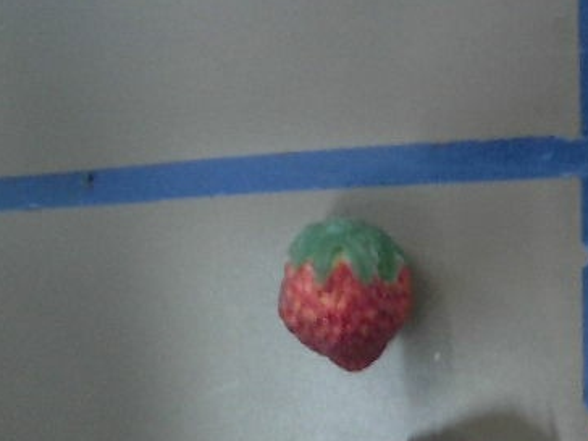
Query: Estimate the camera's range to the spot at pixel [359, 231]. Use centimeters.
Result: 16.7 cm
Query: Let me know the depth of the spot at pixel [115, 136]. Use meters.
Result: 0.207 m
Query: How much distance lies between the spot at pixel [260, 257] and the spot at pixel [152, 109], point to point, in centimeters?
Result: 4.8 cm
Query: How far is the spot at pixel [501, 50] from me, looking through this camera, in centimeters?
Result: 16.8 cm
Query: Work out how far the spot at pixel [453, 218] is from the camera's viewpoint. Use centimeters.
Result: 17.6 cm
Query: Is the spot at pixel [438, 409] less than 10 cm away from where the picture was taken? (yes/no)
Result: no
